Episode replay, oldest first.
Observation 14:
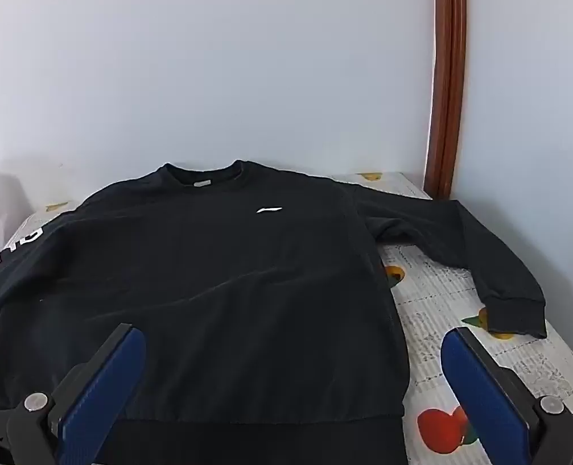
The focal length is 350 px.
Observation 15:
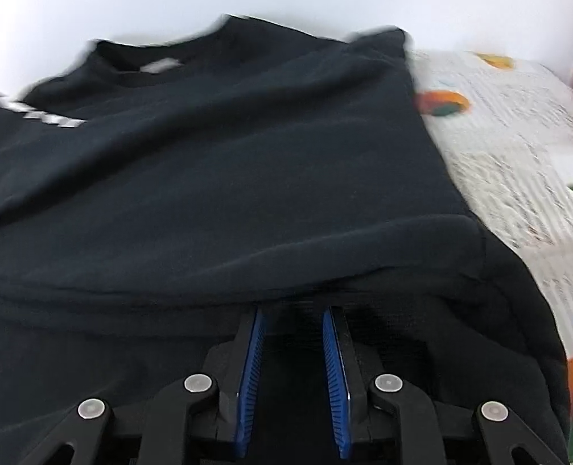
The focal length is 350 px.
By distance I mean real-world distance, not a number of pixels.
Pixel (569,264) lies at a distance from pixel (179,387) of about 0.198 m.
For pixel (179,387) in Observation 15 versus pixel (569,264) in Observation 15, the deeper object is pixel (569,264) in Observation 15.
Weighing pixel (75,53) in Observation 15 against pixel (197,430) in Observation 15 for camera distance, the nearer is pixel (197,430) in Observation 15.
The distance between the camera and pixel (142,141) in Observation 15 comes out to 0.184 m.
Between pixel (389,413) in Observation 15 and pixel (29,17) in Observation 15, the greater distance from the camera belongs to pixel (29,17) in Observation 15.
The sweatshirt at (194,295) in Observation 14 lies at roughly 0.432 m from the camera.
